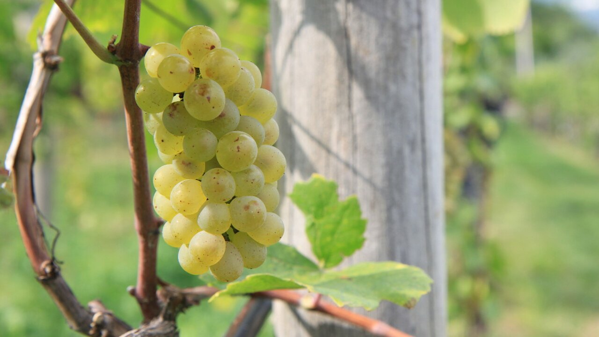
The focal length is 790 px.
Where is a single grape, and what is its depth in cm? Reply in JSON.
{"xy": [204, 99], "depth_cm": 28.9}
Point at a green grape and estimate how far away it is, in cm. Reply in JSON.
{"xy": [236, 151], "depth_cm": 29.7}
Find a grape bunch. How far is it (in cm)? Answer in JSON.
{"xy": [213, 153], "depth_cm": 30.2}
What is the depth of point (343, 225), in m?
0.42
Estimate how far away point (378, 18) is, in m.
0.45
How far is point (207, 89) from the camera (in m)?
0.29
